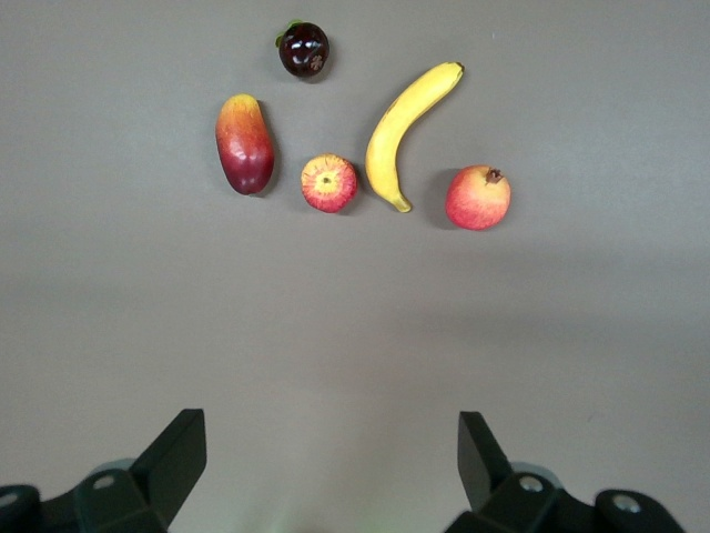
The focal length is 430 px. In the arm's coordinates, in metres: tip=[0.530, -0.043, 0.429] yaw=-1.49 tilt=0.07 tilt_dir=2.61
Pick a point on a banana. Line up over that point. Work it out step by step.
Banana: at (386, 136)
Spot straight below the gripper: (363, 271)
Error right in the picture ≈ 0.032 m
Error up in the picture ≈ 0.173 m
Picture right, in the arm's axes = (cos(yaw), sin(yaw)) = (cos(-1.49), sin(-1.49)) = (0.081, -0.997)
Picture up, in the arm's axes = (-sin(yaw), cos(yaw)) = (0.997, 0.081)
Move = error right * picture right + error up * picture up = 0.032 * (0.081, -0.997) + 0.173 * (0.997, 0.081) = (0.175, -0.018) m
New position = tip + move = (0.530, -0.043) + (0.175, -0.018) = (0.705, -0.061) m
Distance to move = sqrt(0.175^2 + (-0.018)^2) = 0.176 m
Already lined up (within 0.02 m)? 0.176 >= 0.02, so no
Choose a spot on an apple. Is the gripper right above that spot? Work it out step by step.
Apple: at (330, 183)
Spot straight below the gripper: (363, 271)
Error right in the picture ≈ -0.037 m
Error up in the picture ≈ 0.115 m
Picture right, in the arm's axes = (cos(yaw), sin(yaw)) = (cos(-1.49), sin(-1.49)) = (0.081, -0.997)
Picture up, in the arm's axes = (-sin(yaw), cos(yaw)) = (0.997, 0.081)
Move = error right * picture right + error up * picture up = -0.037 * (0.081, -0.997) + 0.115 * (0.997, 0.081) = (0.112, 0.046) m
New position = tip + move = (0.530, -0.043) + (0.112, 0.046) = (0.642, 0.003) m
Distance to move = sqrt(0.112^2 + 0.046^2) = 0.121 m
Lined up (within 0.02 m)? 0.121 >= 0.02, so no
